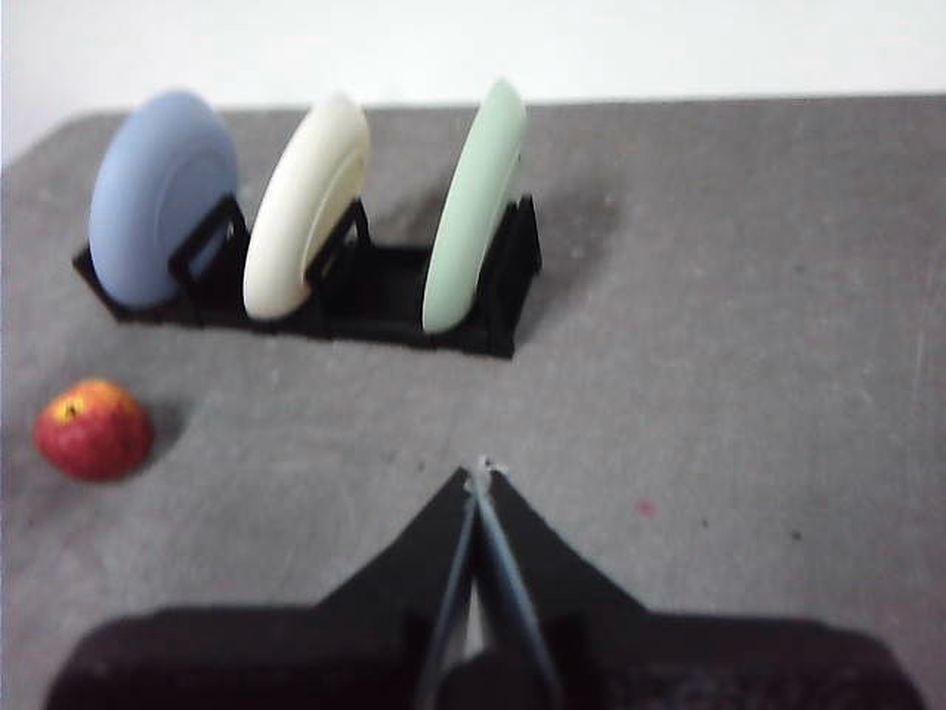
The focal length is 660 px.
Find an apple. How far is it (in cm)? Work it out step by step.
Location: (93, 432)
Edge pixels: (60, 395), (128, 471)
Size in pixels = √((128 - 60)² + (471 - 395)²) = 102 px
Actual size ≈ 7.5 cm
Depth = focal length · actual size / size in pixels = 660 · 7.5 / 102 = 48.5 cm
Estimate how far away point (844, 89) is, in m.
0.696
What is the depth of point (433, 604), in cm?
8.1
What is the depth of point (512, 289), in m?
0.530
